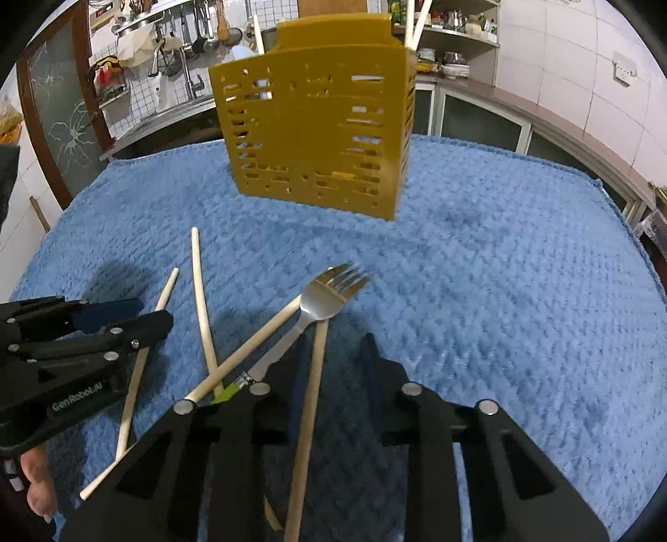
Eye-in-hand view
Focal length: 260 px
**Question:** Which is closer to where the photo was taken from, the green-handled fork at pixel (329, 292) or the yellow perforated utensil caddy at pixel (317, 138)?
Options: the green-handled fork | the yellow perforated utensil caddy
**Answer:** the green-handled fork

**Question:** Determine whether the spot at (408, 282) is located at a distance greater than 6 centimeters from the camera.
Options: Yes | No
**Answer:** Yes

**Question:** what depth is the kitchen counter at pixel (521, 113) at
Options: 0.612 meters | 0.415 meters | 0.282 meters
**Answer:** 0.612 meters

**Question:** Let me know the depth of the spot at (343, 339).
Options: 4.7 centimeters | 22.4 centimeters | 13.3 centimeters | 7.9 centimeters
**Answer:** 13.3 centimeters

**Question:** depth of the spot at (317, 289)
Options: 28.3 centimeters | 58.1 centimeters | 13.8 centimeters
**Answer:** 13.8 centimeters

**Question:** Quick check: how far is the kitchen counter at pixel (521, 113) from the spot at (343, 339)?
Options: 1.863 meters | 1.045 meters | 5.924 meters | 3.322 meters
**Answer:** 1.045 meters

